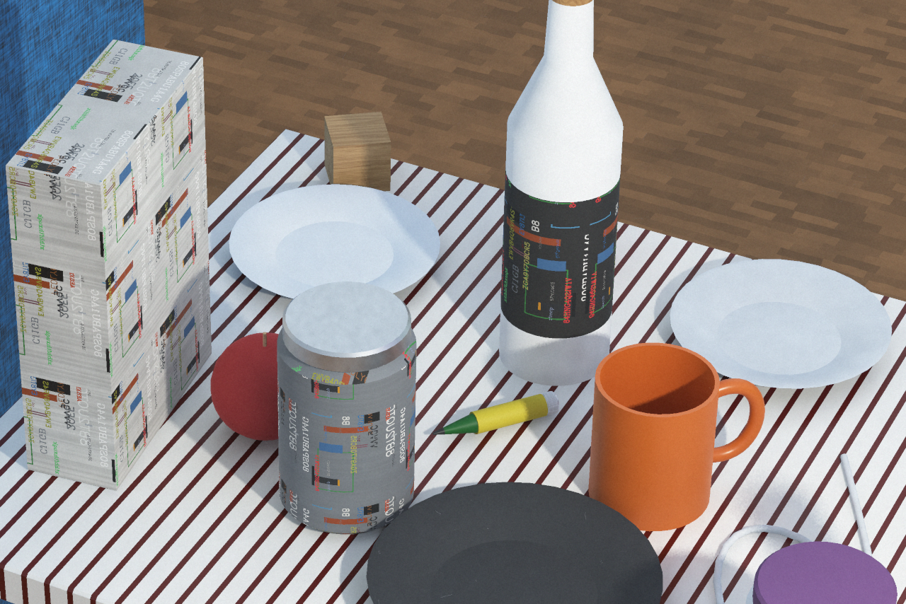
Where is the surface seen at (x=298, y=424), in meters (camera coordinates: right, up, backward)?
(-0.096, -0.077, -1.976)

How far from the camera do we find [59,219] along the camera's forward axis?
1.939m

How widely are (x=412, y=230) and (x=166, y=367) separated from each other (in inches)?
10.47

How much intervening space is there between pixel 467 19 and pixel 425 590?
2.111m

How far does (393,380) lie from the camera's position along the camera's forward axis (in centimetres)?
195.6

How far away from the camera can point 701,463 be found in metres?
2.014

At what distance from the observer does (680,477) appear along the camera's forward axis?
2.008 metres

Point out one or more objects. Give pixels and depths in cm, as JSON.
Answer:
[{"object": "block", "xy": [357, 151], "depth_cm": 231.9}, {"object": "box", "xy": [111, 262], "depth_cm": 195.7}]

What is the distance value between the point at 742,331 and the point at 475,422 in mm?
222

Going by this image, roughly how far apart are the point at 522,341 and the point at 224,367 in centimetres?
21.0

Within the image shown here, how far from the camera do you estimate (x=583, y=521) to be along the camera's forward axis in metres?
2.014

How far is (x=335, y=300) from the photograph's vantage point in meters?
1.981

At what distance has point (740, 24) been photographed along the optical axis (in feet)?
13.173

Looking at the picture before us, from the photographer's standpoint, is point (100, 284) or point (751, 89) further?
point (751, 89)

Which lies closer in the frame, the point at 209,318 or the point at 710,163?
the point at 209,318

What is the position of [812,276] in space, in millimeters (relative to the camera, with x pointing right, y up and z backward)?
(254, 18, -2240)

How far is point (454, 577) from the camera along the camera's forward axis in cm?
198.2

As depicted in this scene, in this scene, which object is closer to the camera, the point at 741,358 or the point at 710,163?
the point at 741,358
